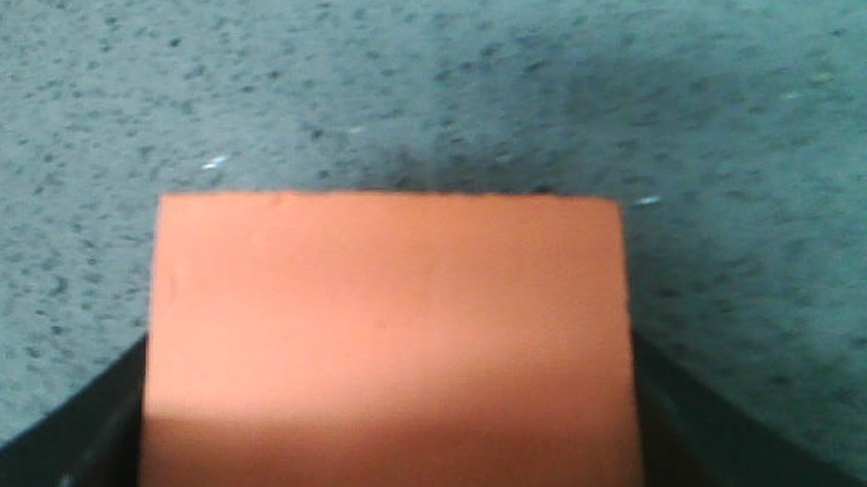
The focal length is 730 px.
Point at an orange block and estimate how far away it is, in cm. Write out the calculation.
Pixel: (374, 361)
Endpoints: (148, 361), (631, 361)
Span in pixels = 631 - 148 = 483 px
Actual span ~ 5.7 cm
Distance from the camera = focal length * actual span / span in pixels = 730 * 5.7 / 483 = 8.6 cm
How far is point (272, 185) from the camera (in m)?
0.18
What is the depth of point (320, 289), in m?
0.09
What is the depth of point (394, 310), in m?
0.09
